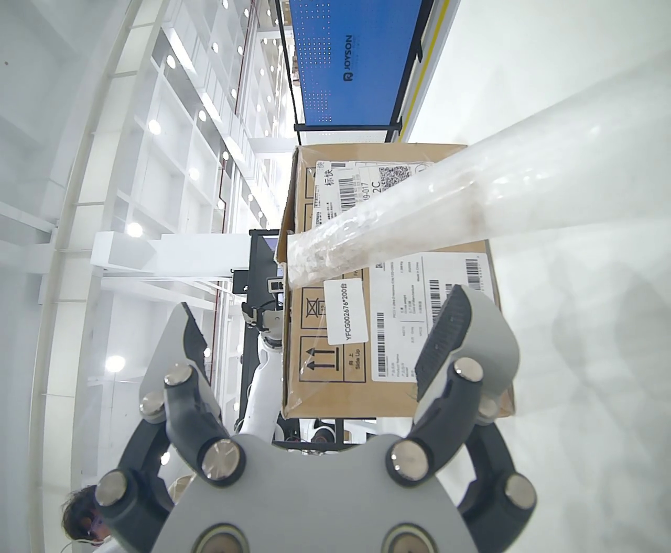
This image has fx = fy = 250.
Operator: Depth-wise, how much farther is the surface at (409, 78) than the surface at (334, 45), in inches?
Robot: 11.2
Operator: Tell me the distance from the viewpoint to the surface at (143, 53). Use inches.
Robot: 127.7
Operator: Say whether the surface at (497, 296) sits closer to the lens than the surface at (147, 417) does. Answer yes or no.
Robot: no
Operator: Find the distance between the surface at (409, 78) and the surface at (147, 417). Use inches.
Robot: 109.8
